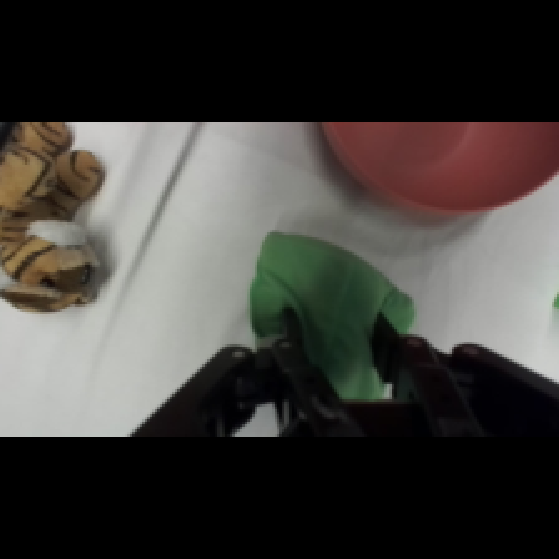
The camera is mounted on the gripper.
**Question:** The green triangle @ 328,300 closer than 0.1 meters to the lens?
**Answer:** no

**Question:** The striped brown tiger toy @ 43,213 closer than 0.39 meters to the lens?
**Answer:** yes

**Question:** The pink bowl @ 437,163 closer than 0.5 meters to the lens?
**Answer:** yes

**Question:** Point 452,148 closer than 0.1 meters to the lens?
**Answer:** no

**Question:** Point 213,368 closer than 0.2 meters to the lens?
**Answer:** yes

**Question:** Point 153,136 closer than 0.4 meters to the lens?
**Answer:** yes

